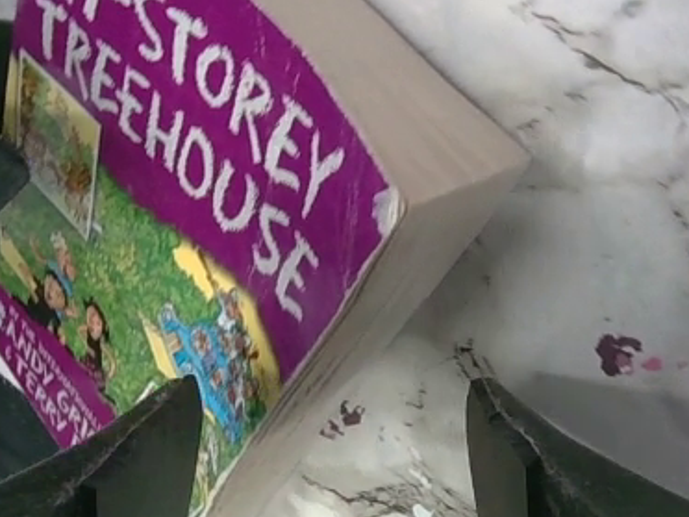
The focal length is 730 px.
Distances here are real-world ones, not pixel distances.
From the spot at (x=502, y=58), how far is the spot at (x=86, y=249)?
12.8 centimetres
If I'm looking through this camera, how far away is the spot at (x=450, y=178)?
11.8 centimetres
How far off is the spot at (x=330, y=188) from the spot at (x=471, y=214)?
2.7 centimetres
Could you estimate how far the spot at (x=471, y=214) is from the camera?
13.2 centimetres
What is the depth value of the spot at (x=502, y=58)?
13.2 centimetres
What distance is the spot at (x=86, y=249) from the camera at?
20.4 centimetres
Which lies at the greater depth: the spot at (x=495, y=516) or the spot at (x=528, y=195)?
the spot at (x=528, y=195)
